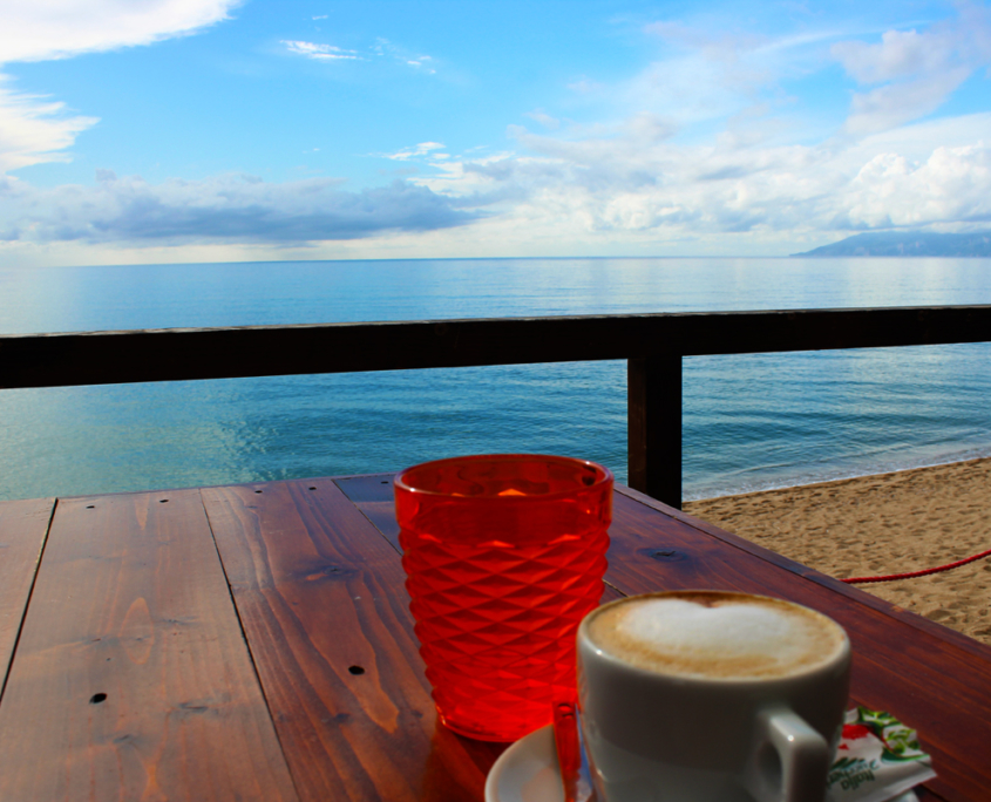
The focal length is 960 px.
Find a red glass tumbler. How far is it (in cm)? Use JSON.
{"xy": [503, 580], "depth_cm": 34.9}
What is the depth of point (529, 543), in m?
0.347
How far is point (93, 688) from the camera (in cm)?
40.3
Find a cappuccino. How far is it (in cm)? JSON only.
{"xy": [717, 636], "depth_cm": 30.0}
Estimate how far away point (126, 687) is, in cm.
40.4
